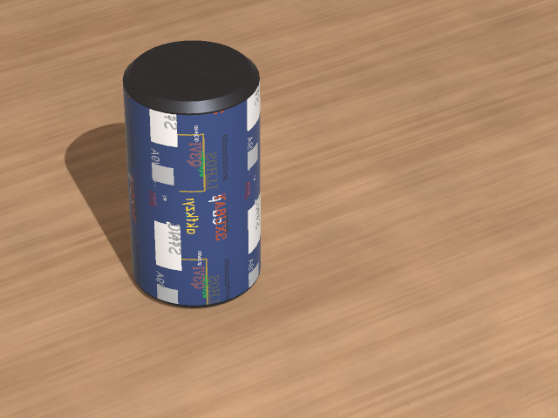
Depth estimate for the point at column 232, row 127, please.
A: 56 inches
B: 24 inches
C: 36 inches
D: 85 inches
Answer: C
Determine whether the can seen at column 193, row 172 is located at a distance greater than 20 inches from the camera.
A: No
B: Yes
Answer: B
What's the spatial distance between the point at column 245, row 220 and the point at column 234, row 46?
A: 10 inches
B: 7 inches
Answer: A
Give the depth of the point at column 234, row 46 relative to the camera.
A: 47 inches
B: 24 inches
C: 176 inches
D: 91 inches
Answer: A
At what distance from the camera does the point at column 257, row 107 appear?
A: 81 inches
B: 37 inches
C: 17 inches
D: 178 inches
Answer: B
